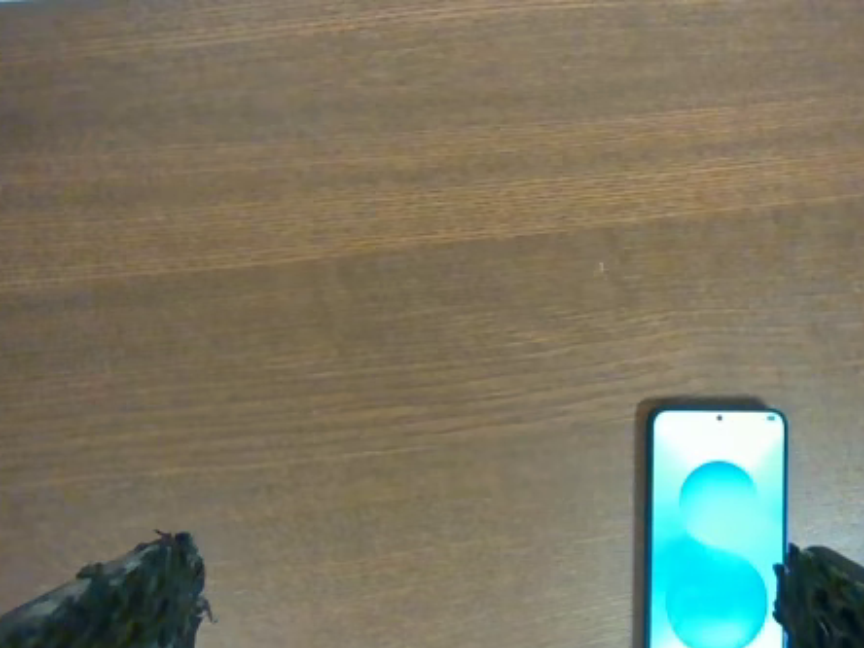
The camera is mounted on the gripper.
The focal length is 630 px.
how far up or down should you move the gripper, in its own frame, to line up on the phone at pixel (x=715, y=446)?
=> Down 12.4 centimeters
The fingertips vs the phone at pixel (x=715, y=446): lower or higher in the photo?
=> Lower
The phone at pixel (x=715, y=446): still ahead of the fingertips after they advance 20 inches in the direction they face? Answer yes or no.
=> No
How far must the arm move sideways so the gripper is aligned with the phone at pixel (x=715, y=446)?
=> Right 11.5 centimeters
